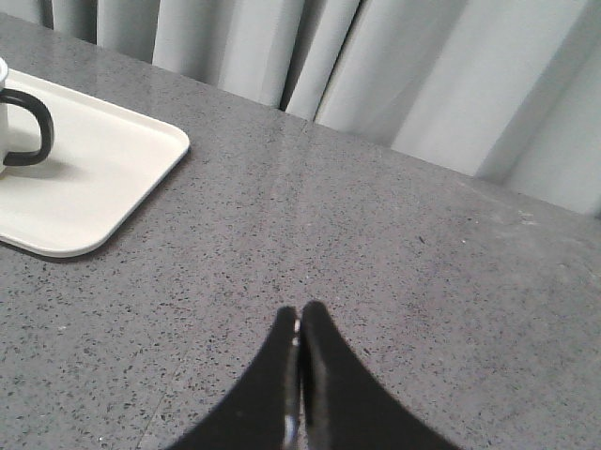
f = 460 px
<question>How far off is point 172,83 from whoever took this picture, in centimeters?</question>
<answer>61.7</answer>
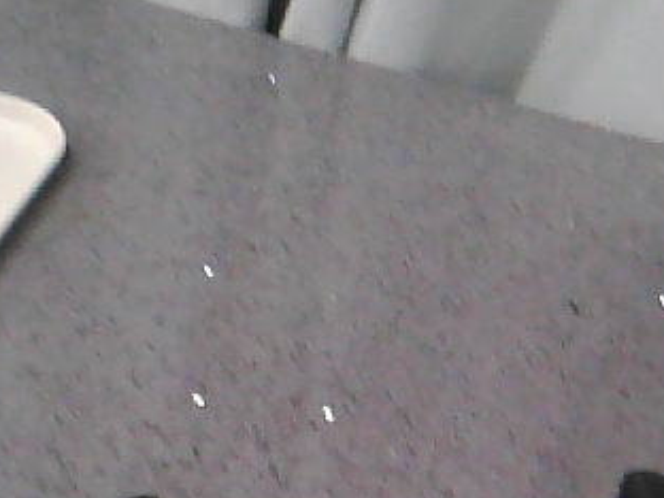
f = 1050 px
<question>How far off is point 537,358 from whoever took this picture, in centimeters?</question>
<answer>48.2</answer>
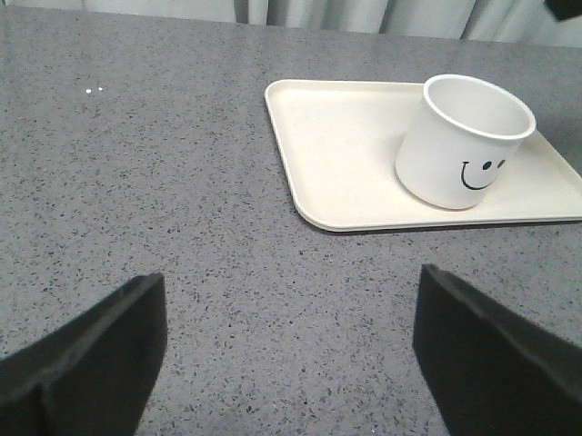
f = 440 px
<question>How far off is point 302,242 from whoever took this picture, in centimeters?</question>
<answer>35.0</answer>
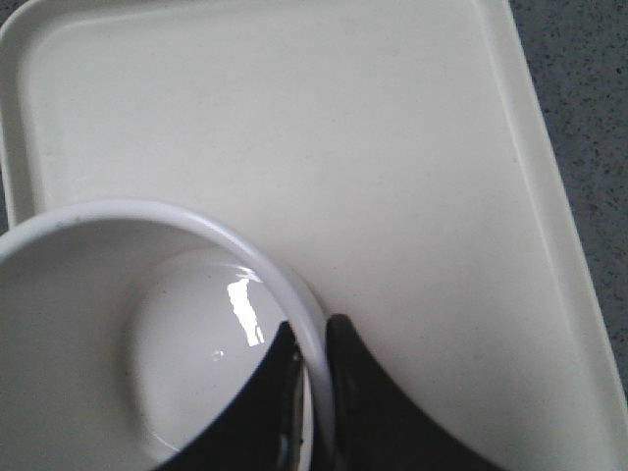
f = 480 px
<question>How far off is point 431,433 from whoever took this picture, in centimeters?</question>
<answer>7.0</answer>
